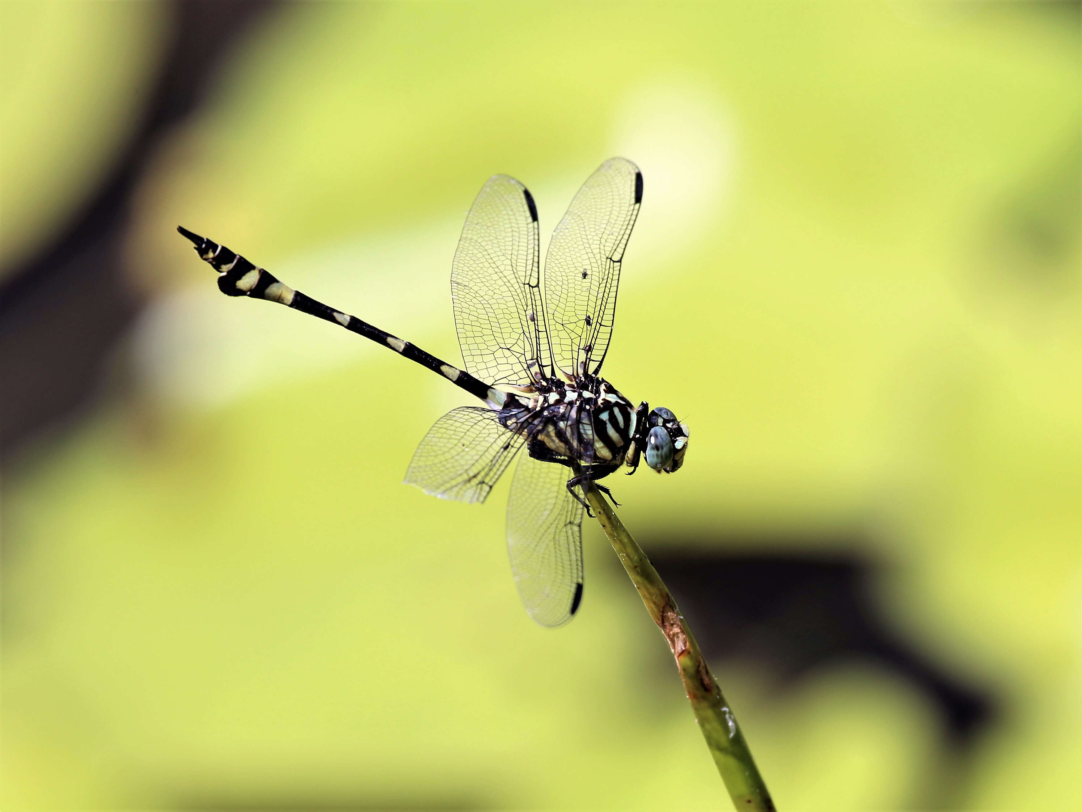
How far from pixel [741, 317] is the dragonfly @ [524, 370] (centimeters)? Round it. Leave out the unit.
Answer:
7
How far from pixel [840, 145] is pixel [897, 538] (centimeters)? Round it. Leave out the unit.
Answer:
7
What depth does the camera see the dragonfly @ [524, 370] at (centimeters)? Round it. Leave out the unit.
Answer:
14
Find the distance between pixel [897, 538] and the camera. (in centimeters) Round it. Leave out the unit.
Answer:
19
